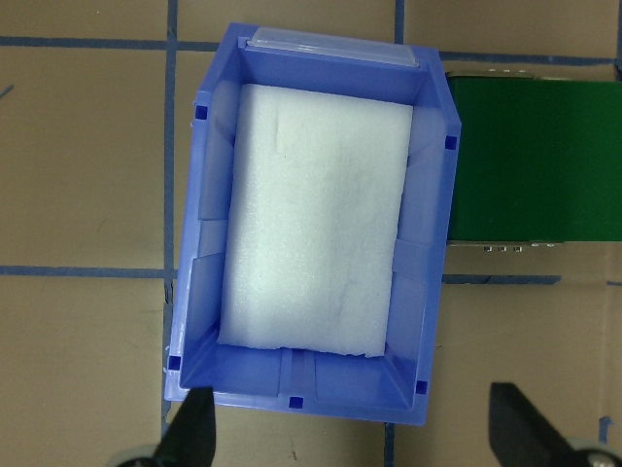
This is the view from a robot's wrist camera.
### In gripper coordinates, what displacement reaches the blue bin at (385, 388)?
4.7 cm right; 9.9 cm down; 21.7 cm forward.

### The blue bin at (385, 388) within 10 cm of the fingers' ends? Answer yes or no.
No.

